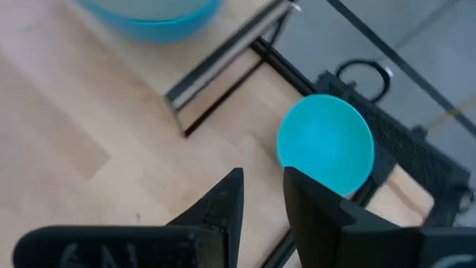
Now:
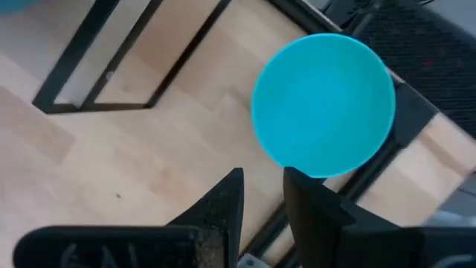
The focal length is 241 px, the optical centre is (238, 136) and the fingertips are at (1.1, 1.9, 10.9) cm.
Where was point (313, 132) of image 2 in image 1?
[314, 168]
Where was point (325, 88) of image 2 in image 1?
[323, 136]
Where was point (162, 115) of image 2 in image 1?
[192, 145]
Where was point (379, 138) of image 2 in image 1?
[362, 176]
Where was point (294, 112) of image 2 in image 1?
[301, 152]
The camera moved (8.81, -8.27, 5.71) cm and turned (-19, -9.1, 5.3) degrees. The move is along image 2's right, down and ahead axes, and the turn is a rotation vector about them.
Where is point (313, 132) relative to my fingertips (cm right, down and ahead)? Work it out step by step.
In image 1: (314, 168)
Lens distortion: small
Without the rotation = (314, 168) rotated by (19, 9.1, -5.3) degrees = (360, 77)
Disparity in y = 77 − 132 = -55 px
Pixels from centre = 77 − 136 = -59 px
Depth = (focal length × move down − pixels from centre × move ahead) ÷ disparity = (241 × (-8.27) − (-59) × 5.71) ÷ (-55) = (-1993.07 − (-336.89)) ÷ (-55) = -1656.18 ÷ (-55) = 30.1 cm
Right of the camera = (x − centre x) × depth ÷ focal length = (313 − 238) × 30.1 ÷ 241 = 9.4 cm
Down from the camera = (y − centre y) × depth ÷ focal length = (132 − 136) × 30.1 ÷ 241 = -0.5 cm
From the fingertips = (right, down, depth) − fingertips = (9.4, -0.5, 30.1) − (1.1, 1.9, 10.9) = (8.3, -2.4, 19.2) cm
If I closed now, would that point be between the fingertips? no
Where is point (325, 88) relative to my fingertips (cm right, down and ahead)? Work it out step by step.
In image 1: (323, 136)
Lens distortion: small
Without the rotation = (323, 136) rotated by (19, 9.1, -5.3) degrees = (372, 38)
Disparity in y = 38 − 88 = -50 px
Pixels from centre = 38 − 136 = -98 px
Depth = (focal length × move down − pixels from centre × move ahead) ÷ disparity = (241 × (-8.27) − (-98) × 5.71) ÷ (-50) = (-1993.07 − (-559.58)) ÷ (-50) = -1433.49 ÷ (-50) = 28.7 cm
Right of the camera = (x − centre x) × depth ÷ focal length = (325 − 238) × 28.7 ÷ 241 = 10.4 cm
Down from the camera = (y − centre y) × depth ÷ focal length = (88 − 136) × 28.7 ÷ 241 = -5.7 cm
From the fingertips = (right, down, depth) − fingertips = (10.4, -5.7, 28.7) − (1.1, 1.9, 10.9) = (9.3, -7.6, 17.8) cm
If I closed now, would that point be between the fingertips? no
